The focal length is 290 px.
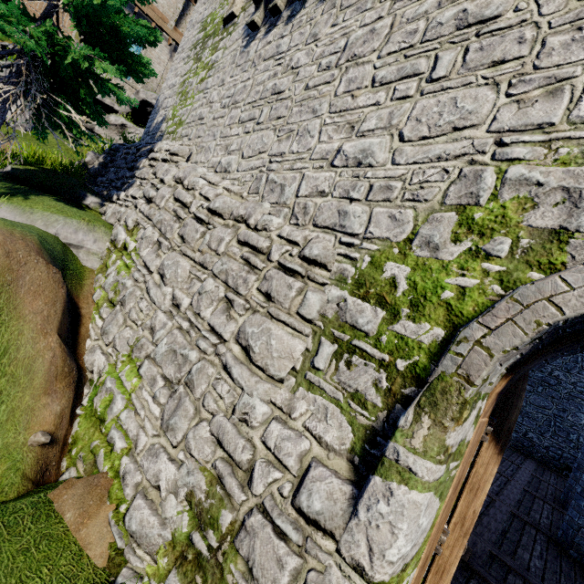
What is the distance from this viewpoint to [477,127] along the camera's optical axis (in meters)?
2.82

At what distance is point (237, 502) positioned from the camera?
2.94 m

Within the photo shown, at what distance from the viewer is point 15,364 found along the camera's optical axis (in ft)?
14.1

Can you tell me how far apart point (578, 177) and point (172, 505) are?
4962mm

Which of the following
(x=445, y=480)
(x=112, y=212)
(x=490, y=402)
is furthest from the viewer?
(x=112, y=212)

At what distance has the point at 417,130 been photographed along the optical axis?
3.27 m

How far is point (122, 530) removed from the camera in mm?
3479

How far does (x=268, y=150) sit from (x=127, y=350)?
14.3ft

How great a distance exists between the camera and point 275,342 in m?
3.49

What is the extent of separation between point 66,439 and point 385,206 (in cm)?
583

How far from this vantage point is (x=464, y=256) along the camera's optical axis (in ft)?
8.46

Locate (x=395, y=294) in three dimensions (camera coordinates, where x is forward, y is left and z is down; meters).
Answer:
(2.91, -1.03, 0.02)

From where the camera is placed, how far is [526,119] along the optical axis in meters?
2.55

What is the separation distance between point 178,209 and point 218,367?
3.62 metres

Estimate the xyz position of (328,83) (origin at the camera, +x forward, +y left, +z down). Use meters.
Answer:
(4.61, -0.58, -3.29)

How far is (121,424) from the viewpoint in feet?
13.9

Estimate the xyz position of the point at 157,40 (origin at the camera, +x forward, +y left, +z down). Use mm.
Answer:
(8367, 3857, -7204)

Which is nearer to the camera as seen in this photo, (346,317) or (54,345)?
(346,317)

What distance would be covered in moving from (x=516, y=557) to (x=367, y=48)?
939 cm

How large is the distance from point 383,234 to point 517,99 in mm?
1620

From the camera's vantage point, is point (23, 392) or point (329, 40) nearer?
point (23, 392)

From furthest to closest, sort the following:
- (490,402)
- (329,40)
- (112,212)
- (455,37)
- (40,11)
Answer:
(40,11) > (112,212) > (329,40) > (455,37) > (490,402)

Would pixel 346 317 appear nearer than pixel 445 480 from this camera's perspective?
No
